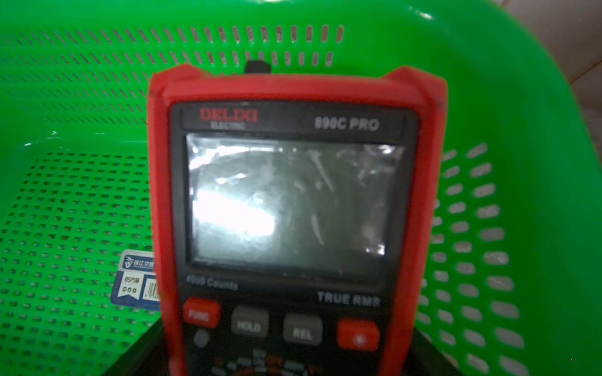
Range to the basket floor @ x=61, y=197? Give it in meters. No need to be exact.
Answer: I'd say 0.17 m.
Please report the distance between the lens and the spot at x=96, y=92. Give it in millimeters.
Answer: Approximately 146 mm.
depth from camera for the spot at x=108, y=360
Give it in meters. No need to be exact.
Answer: Depth: 0.14 m.
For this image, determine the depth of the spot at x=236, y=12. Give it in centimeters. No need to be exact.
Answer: Approximately 10 cm.
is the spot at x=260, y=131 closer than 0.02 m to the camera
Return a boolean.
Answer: false
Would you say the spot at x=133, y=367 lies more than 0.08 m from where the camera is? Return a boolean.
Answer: false
